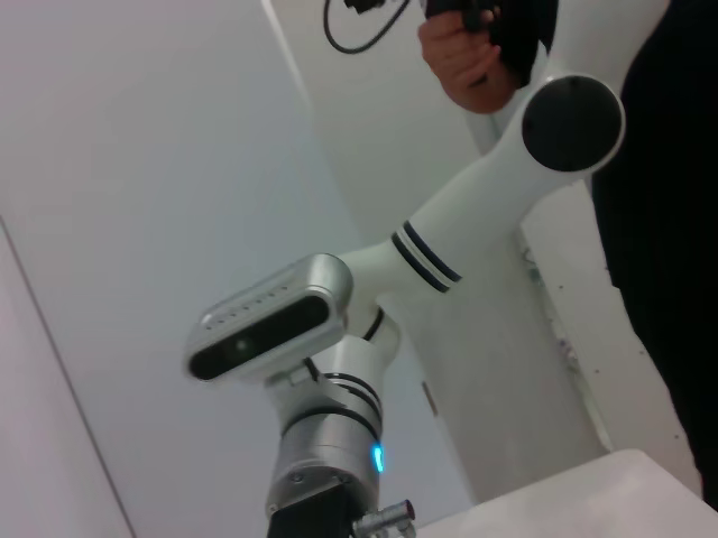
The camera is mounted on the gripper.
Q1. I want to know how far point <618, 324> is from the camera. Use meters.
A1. 1.92

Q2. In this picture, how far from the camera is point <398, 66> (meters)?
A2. 2.06

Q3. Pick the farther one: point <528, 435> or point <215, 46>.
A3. point <528, 435>

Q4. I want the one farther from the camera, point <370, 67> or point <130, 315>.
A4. point <370, 67>

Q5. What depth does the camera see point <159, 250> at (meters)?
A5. 0.79

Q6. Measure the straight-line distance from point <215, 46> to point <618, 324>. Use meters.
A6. 1.51

